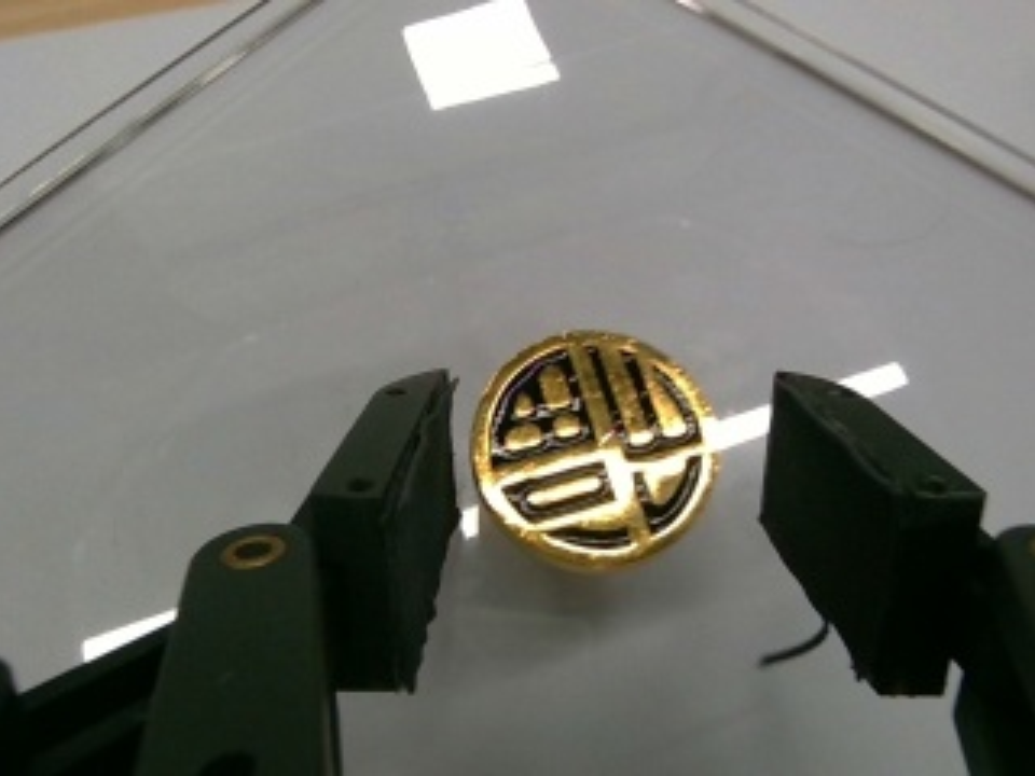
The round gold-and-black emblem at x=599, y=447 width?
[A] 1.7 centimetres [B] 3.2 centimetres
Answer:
[B]
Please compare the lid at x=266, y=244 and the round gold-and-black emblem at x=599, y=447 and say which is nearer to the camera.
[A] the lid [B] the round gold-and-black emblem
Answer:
[B]
